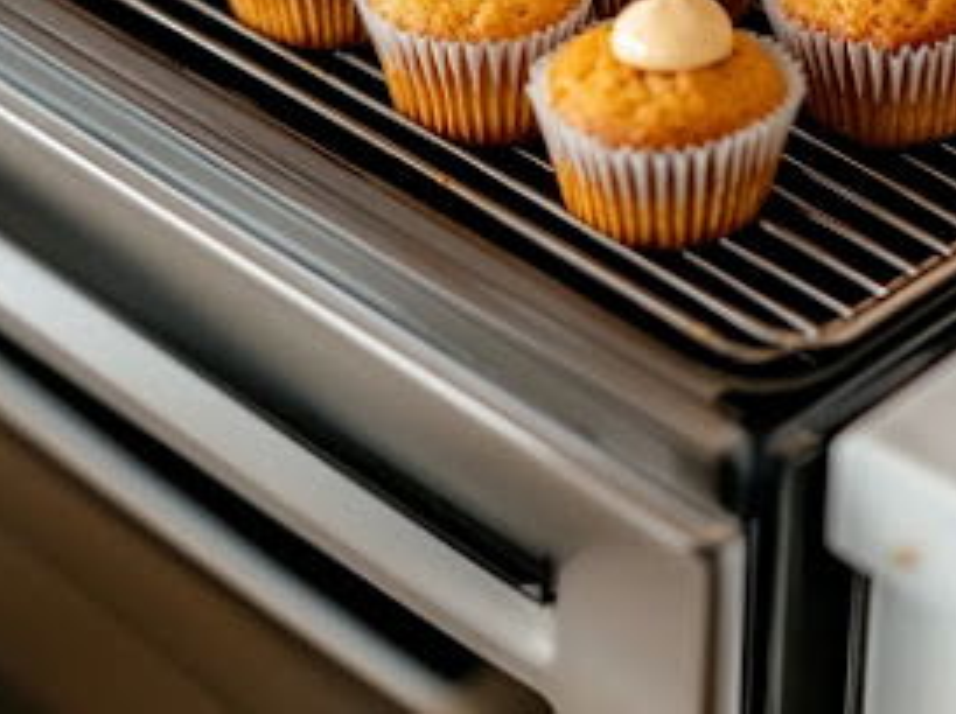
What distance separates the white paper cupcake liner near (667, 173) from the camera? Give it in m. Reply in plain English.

The camera is separated from the white paper cupcake liner near (667, 173) by 1.26 m.

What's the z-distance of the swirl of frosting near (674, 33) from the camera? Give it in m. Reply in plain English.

In camera coordinates, the swirl of frosting near (674, 33) has a depth of 1.27 m.

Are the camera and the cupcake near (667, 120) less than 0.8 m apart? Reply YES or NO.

NO.

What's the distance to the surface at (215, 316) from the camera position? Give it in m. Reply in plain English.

The surface at (215, 316) appears at a camera distance of 1.26 m.

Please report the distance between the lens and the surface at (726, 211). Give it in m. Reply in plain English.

The depth at the surface at (726, 211) is 1.27 m.

